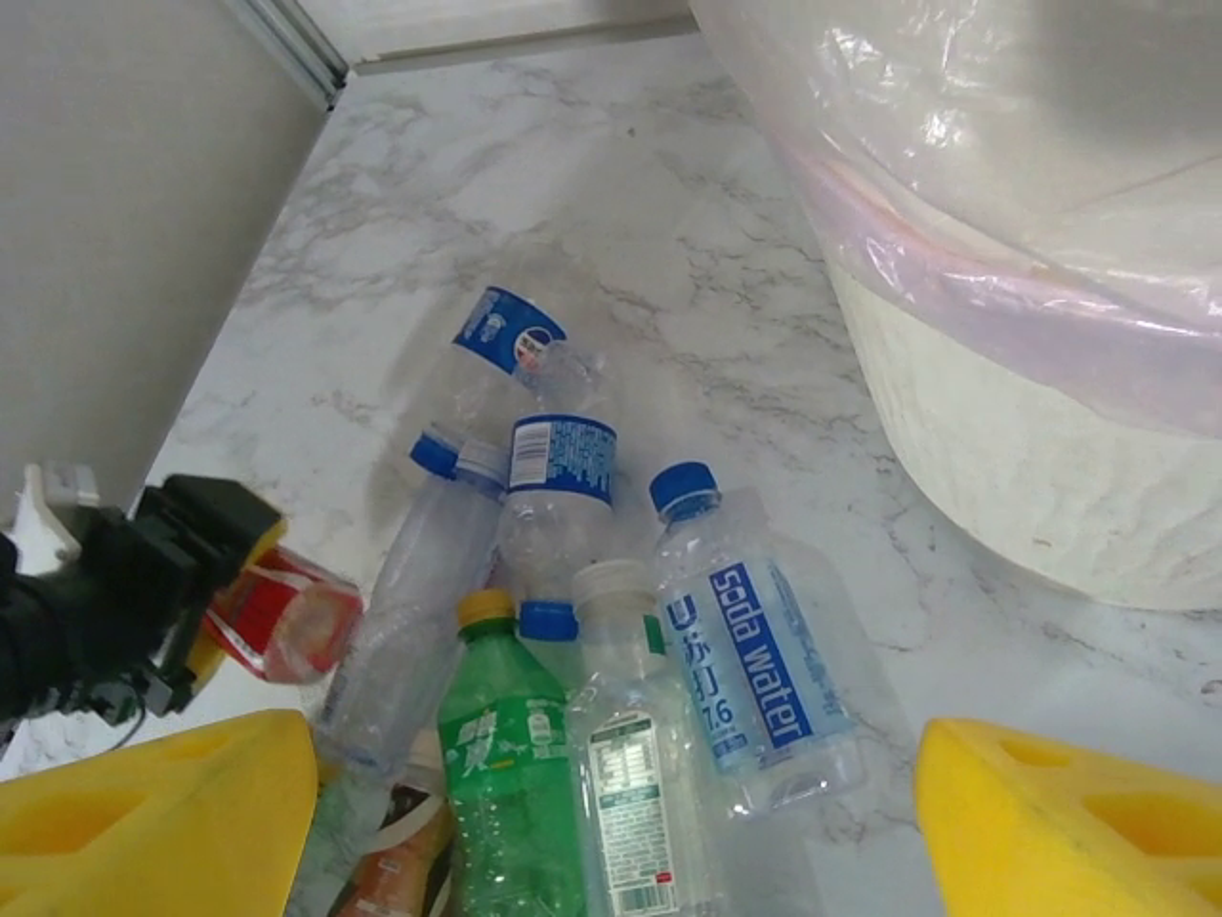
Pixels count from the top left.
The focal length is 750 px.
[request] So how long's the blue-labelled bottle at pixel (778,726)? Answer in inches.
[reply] 6.2 inches end to end.
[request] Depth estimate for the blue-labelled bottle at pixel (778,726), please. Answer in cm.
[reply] Estimated at 29.2 centimetres.
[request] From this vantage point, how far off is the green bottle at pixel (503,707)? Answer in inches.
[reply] Around 13.3 inches.
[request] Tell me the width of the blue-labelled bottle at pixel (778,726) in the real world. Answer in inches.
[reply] Probably around 2.1 inches.
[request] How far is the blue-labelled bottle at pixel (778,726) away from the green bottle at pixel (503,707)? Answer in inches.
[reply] Best guess: 4.8 inches.
